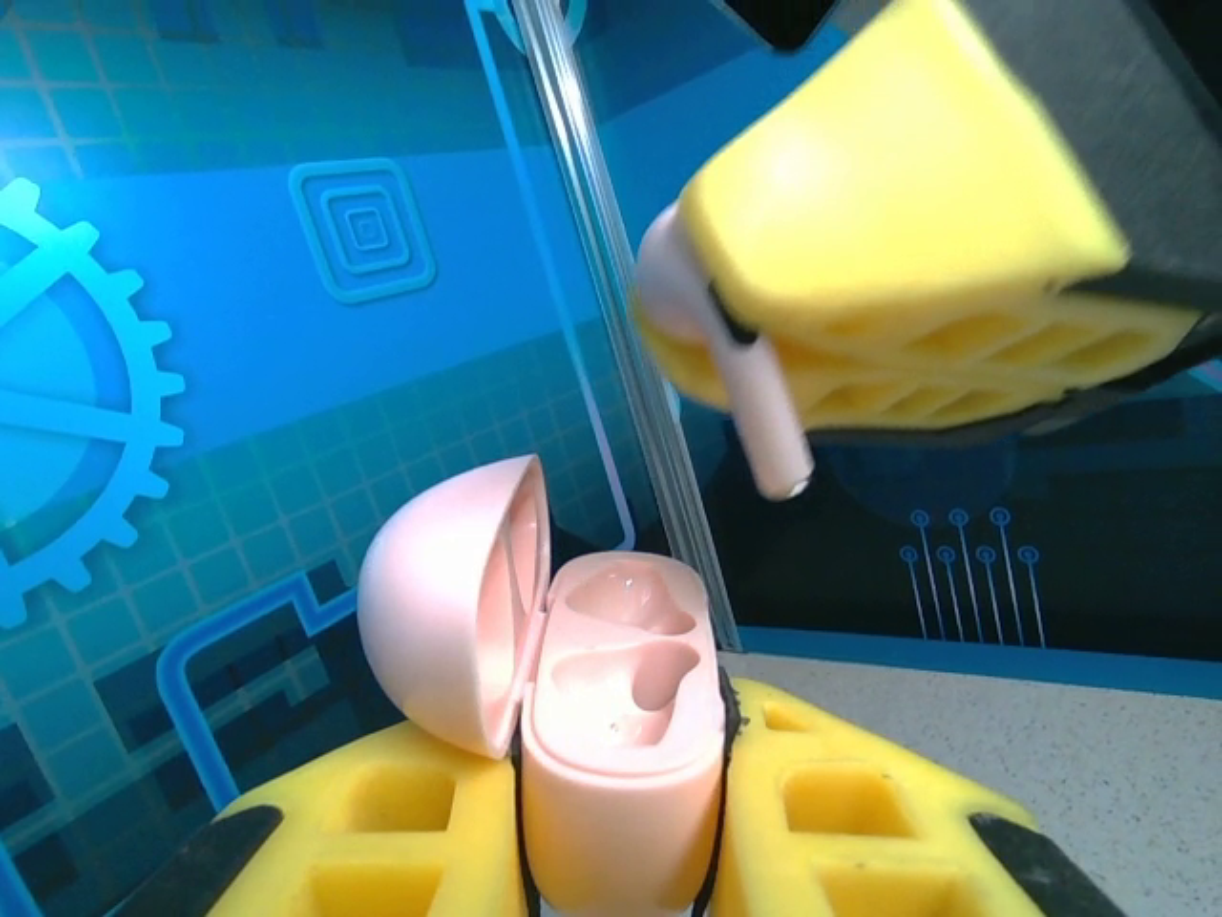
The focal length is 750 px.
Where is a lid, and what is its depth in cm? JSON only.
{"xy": [455, 572], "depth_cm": 7.2}
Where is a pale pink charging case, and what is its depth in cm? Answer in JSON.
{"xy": [604, 658], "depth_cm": 8.2}
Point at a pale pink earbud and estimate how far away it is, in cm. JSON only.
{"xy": [676, 297], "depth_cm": 7.7}
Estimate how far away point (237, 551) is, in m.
0.528
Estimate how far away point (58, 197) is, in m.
0.464
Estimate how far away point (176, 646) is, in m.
0.494
